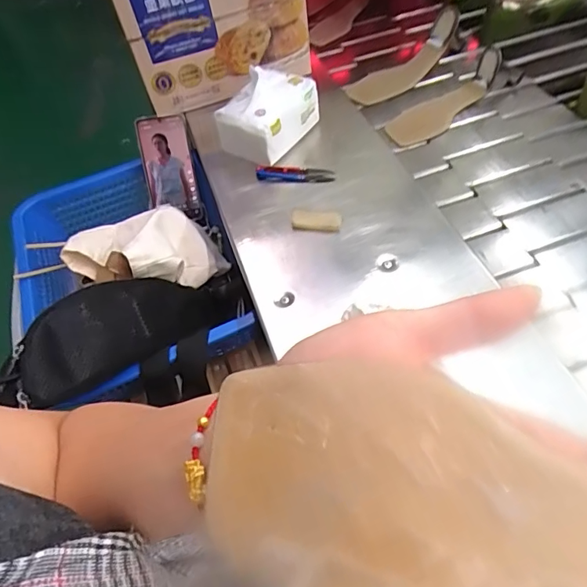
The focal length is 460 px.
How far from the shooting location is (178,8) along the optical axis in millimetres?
658

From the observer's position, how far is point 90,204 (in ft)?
2.58

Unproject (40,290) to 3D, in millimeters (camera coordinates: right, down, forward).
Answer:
(-368, -4, 670)

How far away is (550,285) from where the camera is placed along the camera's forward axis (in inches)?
20.60

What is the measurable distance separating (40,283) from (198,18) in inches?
17.62

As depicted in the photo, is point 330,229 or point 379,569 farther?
point 330,229

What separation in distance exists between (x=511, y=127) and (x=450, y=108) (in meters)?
0.10

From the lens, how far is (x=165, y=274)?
0.60 m

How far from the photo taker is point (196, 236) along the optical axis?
643 mm

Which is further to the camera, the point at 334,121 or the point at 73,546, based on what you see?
the point at 334,121

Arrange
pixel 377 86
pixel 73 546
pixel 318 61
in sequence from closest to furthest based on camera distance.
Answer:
pixel 73 546 → pixel 377 86 → pixel 318 61

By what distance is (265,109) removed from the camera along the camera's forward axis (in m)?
0.60

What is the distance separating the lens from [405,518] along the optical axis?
13.6cm

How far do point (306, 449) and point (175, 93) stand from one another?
71.3 cm

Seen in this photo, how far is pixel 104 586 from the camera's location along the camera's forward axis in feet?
0.59

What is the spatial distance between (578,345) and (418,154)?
353 millimetres

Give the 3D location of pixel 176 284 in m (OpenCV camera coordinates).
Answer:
(-0.159, -0.012, 0.623)

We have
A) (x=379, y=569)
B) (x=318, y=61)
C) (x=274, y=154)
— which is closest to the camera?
(x=379, y=569)

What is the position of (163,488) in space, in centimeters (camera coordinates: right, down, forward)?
(-5.7, 8.5, 20.1)

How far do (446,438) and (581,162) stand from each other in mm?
650

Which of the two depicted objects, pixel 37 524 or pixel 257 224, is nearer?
pixel 37 524

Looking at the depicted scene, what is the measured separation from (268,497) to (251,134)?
53.5 centimetres

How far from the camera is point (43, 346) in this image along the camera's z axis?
1.461ft
